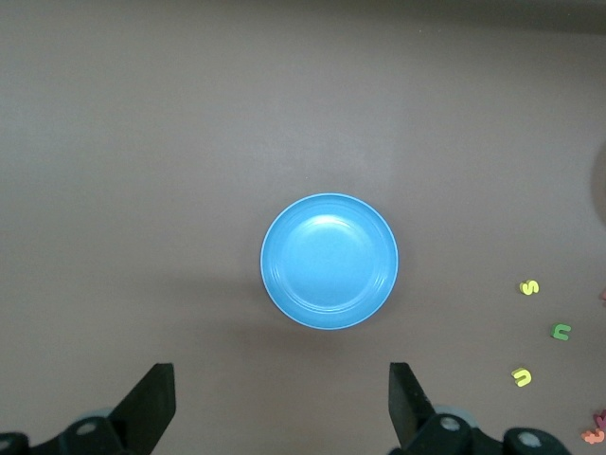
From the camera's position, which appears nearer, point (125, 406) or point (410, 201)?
point (125, 406)

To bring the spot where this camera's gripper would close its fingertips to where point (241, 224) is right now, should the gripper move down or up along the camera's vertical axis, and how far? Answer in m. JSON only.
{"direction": "up", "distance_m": 0.074}

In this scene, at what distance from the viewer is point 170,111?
532mm

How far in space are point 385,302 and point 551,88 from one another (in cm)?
40.4

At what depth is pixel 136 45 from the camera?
52.5 centimetres

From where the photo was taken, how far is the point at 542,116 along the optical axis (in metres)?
0.54

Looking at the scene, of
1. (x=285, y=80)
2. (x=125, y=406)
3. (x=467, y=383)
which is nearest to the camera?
(x=125, y=406)

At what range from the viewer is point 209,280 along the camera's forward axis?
1.801 ft

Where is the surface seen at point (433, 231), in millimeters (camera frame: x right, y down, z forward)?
(192, 0, 552)

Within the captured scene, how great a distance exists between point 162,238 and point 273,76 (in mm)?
288

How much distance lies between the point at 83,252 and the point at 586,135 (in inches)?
30.45

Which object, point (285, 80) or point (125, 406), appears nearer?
point (125, 406)

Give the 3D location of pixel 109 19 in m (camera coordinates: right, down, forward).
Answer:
(-0.282, -0.305, 0.521)

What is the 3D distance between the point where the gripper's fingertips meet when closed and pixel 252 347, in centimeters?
41.4

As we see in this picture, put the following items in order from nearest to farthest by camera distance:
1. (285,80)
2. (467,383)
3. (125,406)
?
(125,406) → (285,80) → (467,383)

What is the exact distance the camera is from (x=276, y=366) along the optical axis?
558 mm

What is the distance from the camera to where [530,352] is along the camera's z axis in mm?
567

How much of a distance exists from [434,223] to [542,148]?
0.20 m

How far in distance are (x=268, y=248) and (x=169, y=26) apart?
35.1cm

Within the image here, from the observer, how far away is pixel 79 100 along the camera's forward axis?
52.8cm

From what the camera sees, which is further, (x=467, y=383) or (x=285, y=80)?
(x=467, y=383)

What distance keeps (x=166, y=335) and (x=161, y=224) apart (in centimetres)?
16.8

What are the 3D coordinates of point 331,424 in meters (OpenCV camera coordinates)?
(0.040, 0.298, 0.565)

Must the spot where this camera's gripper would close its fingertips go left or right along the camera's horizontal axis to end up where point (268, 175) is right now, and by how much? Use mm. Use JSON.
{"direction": "left", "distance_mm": 45}

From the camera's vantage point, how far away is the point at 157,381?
5.27 inches

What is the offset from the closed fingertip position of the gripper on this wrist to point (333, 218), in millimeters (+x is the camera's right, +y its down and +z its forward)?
(51, -82, 376)

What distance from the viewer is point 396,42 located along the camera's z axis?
532 millimetres
